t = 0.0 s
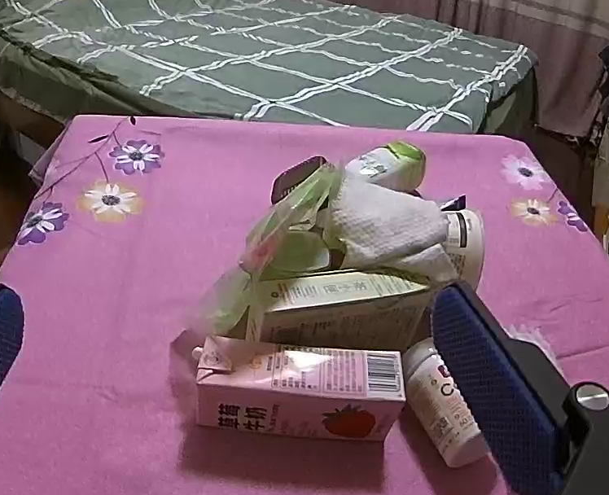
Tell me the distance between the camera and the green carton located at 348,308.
I'd say 321 millimeters.

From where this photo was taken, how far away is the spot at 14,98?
Its depth is about 1620 millimeters.

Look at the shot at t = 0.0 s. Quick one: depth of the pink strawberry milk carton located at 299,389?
Close to 285 millimeters.

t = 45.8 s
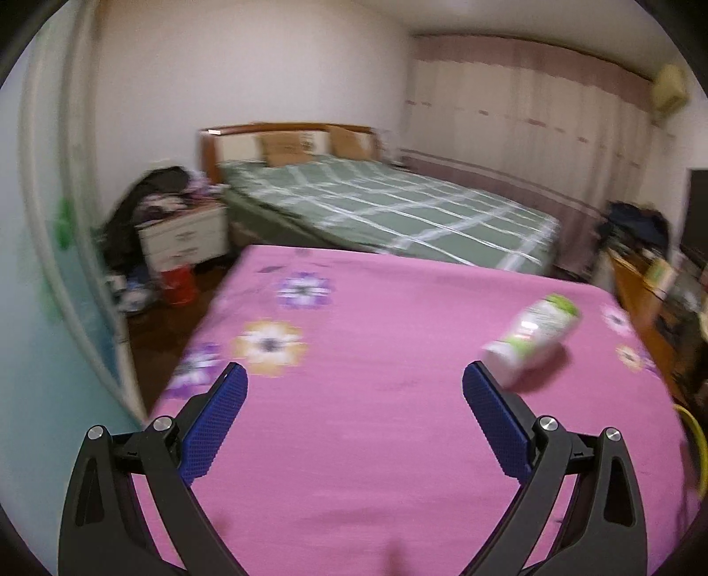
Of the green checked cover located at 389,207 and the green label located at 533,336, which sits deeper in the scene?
I'd go with the green checked cover.

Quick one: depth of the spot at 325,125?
Estimated at 2221 millimeters.

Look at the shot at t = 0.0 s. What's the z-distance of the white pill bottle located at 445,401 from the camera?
Roughly 305 millimeters from the viewpoint.

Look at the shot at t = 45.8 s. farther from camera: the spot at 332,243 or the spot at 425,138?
The spot at 425,138 sits farther back.

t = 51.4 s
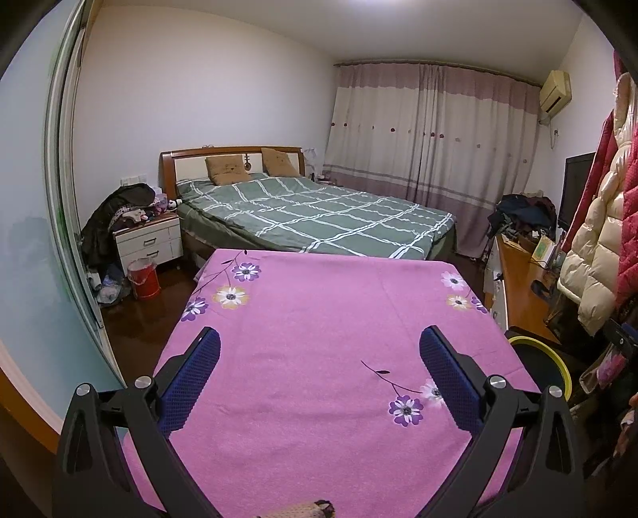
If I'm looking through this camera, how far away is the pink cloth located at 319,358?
About 329 millimeters from the camera.

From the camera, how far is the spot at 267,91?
Its depth is about 2336 millimeters.

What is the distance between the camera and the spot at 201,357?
The spot at 201,357 sits about 89 millimeters away.

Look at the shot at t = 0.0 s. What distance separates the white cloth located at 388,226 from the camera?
Maybe 356 millimeters.

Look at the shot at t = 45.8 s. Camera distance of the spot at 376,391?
The spot at 376,391 sits about 207 millimeters away.

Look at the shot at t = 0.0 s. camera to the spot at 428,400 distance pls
Estimated at 314 millimeters.

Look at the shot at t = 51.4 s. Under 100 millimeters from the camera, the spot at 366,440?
nope

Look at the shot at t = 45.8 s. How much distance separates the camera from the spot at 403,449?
Maybe 165 millimeters.

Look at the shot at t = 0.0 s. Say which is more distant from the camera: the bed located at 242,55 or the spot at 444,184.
The bed located at 242,55 is further.

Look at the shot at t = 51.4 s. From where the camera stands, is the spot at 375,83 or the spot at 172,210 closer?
The spot at 172,210, I think.

